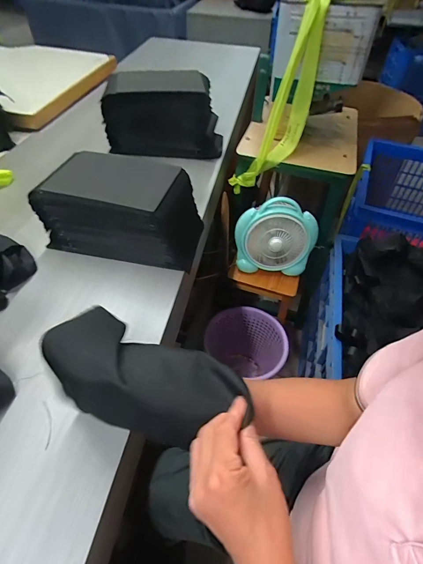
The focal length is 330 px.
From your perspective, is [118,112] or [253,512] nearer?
[253,512]

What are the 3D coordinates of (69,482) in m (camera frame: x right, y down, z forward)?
(-0.182, 0.258, 0.418)

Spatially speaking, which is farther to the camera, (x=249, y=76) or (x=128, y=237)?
(x=249, y=76)

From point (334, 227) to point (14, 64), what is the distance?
163.9cm

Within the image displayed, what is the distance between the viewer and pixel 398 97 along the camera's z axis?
1539mm

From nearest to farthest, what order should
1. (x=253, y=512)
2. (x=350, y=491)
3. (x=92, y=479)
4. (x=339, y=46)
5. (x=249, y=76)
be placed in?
(x=253, y=512) < (x=350, y=491) < (x=92, y=479) < (x=339, y=46) < (x=249, y=76)

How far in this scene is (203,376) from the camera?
0.357 metres

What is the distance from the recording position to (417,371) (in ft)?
0.848

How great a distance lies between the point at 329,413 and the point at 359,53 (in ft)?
2.737

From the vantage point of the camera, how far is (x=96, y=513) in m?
0.404

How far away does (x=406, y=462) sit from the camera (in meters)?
0.236

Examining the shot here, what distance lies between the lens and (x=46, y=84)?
1410 mm

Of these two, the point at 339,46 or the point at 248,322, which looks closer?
the point at 339,46

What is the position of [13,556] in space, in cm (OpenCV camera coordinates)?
(-22.4, 31.1, 36.9)

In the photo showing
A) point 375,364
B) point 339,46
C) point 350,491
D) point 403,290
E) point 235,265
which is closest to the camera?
point 350,491

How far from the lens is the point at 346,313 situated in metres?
0.900

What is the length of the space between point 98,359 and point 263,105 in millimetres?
1101

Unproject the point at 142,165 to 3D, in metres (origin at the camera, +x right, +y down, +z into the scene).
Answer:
(-0.130, -0.221, 0.615)

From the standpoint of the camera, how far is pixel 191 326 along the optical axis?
113.5 centimetres

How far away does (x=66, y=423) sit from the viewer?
45.1 centimetres

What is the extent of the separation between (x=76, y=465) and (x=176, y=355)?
0.218 m

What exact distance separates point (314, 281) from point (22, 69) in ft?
5.012

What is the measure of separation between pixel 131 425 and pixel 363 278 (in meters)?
0.799
